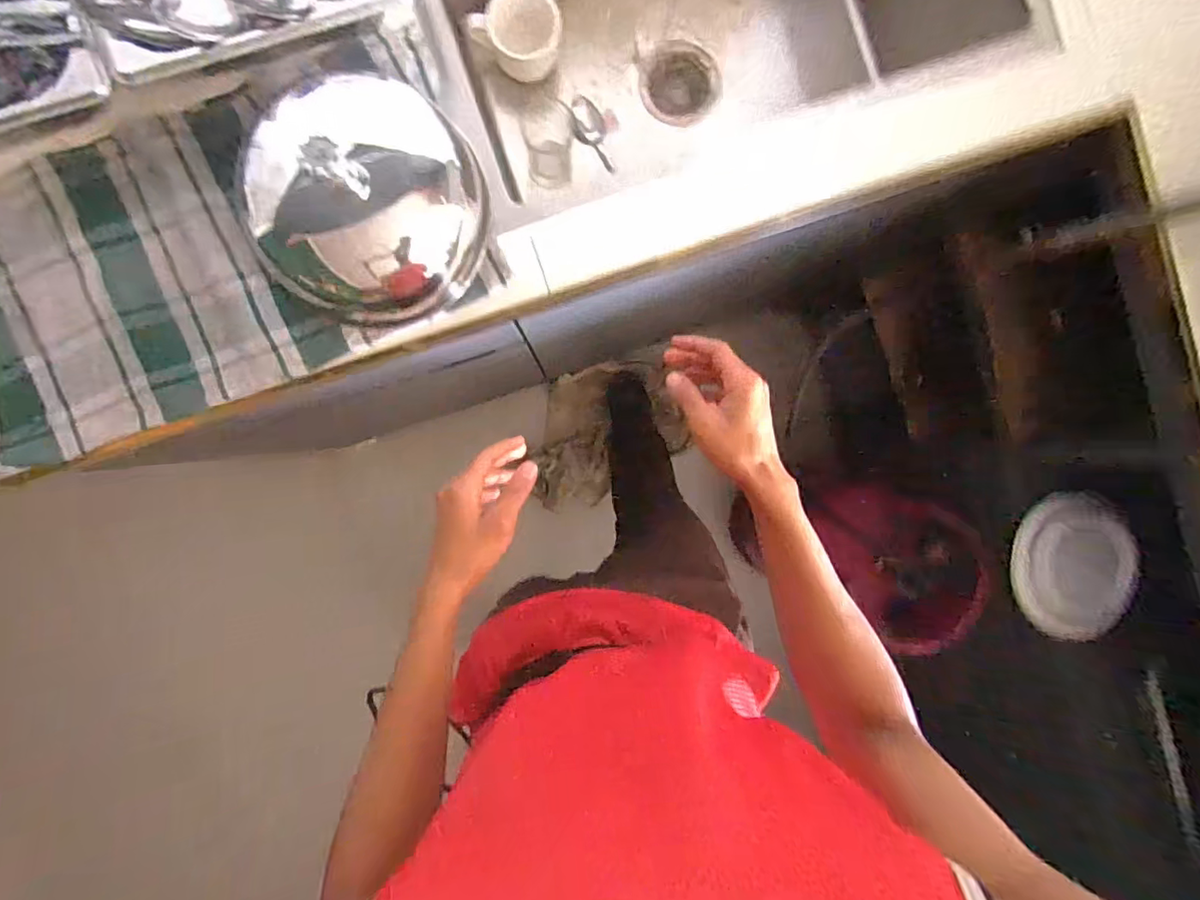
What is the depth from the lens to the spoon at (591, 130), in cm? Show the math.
Edge pixels: (578, 95), (611, 174)
Real size parallel to the image plane ~ 11.5 cm
Size in pixels = sqrt((611 - 578)**2 + (174 - 95)**2) = 86 px
Focal length ~ 540 px
Depth = focal length * real size / size in pixels = 540 * 11.5 / 86 = 72.2 cm
